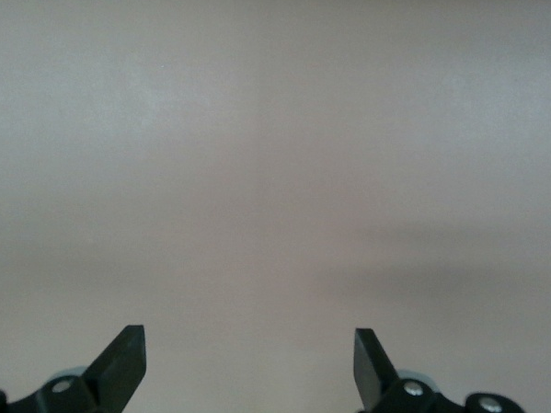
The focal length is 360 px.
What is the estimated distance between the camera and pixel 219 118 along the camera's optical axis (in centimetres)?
54.9

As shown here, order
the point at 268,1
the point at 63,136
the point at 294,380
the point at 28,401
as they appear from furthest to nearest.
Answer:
1. the point at 294,380
2. the point at 63,136
3. the point at 268,1
4. the point at 28,401

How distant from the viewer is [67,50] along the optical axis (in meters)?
0.539

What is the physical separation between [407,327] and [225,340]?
307 mm

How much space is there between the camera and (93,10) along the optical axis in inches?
20.81

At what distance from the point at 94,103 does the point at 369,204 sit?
1.507 feet

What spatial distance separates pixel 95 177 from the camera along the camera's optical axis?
57.0cm

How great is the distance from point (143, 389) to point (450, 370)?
0.533 m

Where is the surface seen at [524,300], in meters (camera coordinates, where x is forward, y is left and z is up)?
(0.576, -0.408, -0.154)

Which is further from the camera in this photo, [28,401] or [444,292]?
[444,292]

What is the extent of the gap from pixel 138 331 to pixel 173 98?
0.463 metres

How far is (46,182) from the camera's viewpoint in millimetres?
575

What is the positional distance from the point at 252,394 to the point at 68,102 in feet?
1.874

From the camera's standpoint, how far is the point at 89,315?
609 millimetres

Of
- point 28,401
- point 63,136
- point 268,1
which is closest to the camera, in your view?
point 28,401

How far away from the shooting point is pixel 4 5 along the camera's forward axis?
53.2 centimetres

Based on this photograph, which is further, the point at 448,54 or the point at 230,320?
the point at 230,320

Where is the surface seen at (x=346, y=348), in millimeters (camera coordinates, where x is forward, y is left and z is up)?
(600, -120, -239)

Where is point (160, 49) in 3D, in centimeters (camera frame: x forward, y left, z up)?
(53.5, 17.4, 23.8)

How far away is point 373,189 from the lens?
0.559 m

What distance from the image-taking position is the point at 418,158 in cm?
54.8

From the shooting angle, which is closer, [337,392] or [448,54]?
[448,54]

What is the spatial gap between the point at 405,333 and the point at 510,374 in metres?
0.194
